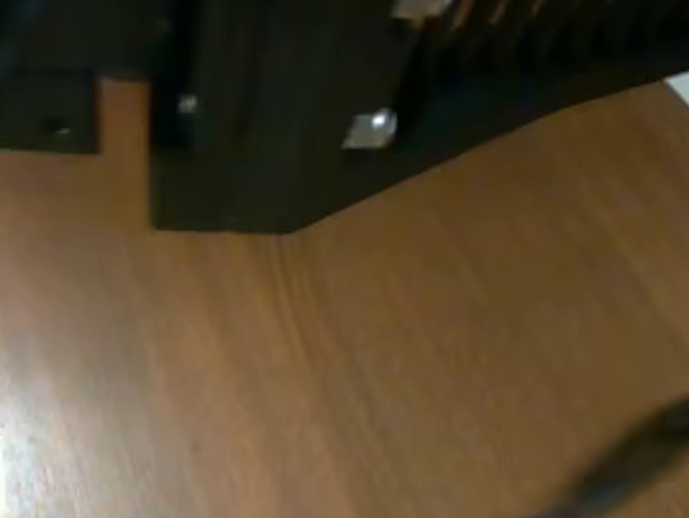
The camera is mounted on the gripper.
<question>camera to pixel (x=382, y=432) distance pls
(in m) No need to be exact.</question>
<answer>0.60 m</answer>
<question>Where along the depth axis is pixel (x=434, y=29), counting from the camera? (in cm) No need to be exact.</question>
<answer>9 cm</answer>
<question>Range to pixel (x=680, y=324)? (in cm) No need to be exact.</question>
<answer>61 cm</answer>
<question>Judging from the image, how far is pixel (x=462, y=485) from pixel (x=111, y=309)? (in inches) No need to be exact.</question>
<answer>12 in</answer>
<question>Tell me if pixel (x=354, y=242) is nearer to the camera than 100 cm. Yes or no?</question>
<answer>yes</answer>
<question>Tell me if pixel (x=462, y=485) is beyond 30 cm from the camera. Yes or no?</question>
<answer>yes</answer>
